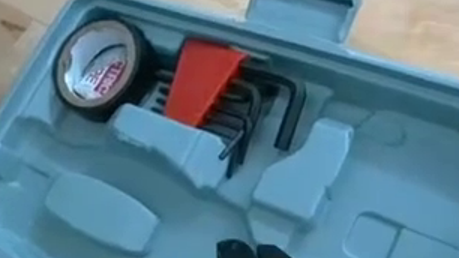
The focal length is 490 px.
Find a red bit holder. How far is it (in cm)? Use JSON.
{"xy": [209, 62], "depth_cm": 19.0}
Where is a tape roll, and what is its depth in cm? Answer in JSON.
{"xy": [102, 69], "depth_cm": 20.8}
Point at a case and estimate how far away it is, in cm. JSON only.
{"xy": [419, 198], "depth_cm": 16.6}
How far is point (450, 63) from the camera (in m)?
0.187
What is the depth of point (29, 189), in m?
0.207
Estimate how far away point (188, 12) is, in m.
0.194
